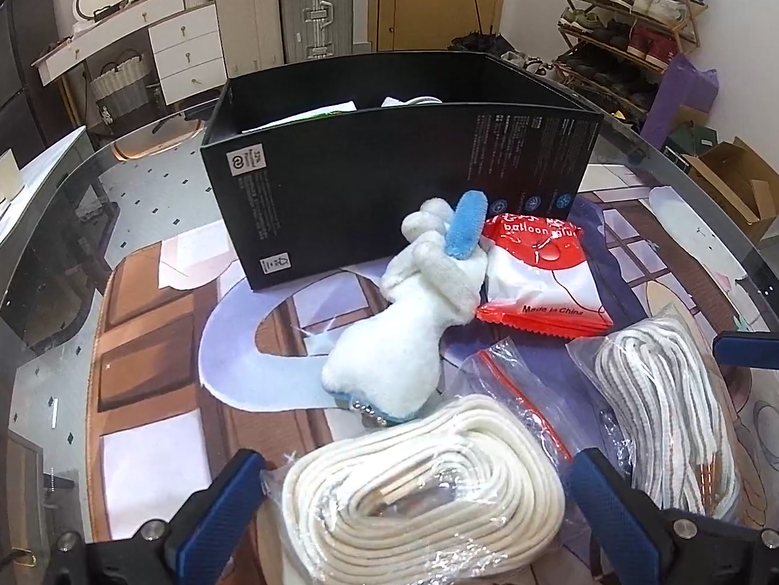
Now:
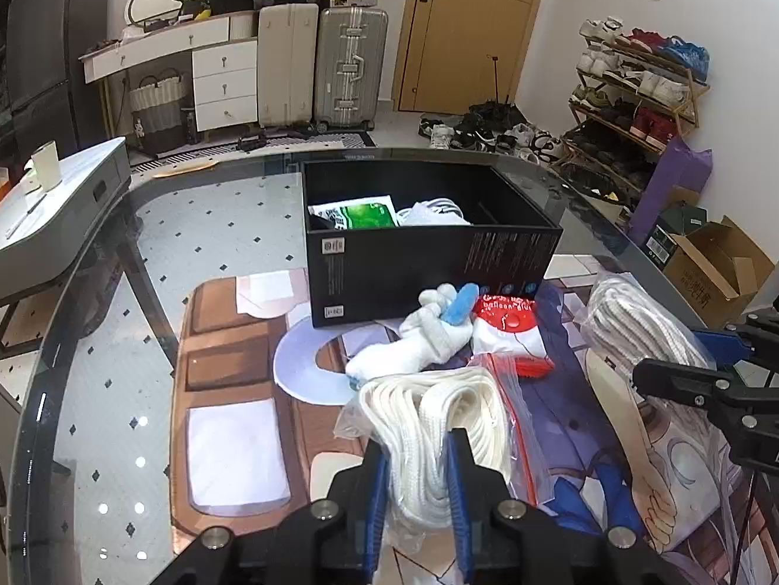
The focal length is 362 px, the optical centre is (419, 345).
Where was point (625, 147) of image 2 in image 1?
[623, 68]
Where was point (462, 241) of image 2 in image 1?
[460, 132]
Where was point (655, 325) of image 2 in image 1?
moved
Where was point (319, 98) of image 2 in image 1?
[290, 49]
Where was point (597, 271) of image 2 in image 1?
[635, 184]
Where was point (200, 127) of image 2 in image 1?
[169, 100]
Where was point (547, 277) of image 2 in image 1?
[581, 189]
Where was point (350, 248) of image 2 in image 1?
[275, 160]
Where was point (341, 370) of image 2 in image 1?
[293, 352]
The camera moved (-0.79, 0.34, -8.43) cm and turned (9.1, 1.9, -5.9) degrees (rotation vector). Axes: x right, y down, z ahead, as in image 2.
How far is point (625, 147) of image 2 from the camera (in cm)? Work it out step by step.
Match in image 1: (623, 68)
Lens distortion: too large to triangulate
Depth by eye ≈ 139.0 cm
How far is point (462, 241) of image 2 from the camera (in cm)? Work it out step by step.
Match in image 1: (460, 132)
Lens distortion: too large to triangulate
Depth by eye ≈ 21.8 cm
